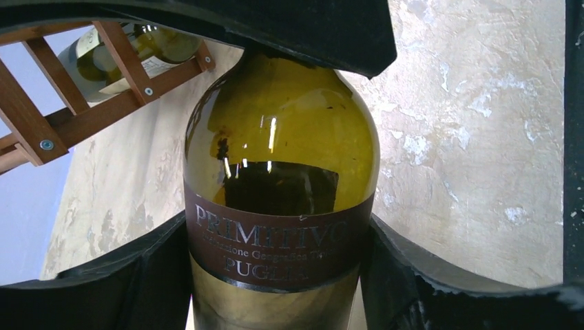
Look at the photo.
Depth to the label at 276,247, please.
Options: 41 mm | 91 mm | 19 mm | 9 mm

91 mm

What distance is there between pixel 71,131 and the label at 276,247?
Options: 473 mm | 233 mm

233 mm

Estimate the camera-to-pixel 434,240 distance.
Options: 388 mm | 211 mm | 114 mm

211 mm

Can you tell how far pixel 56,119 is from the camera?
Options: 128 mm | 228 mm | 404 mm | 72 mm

228 mm

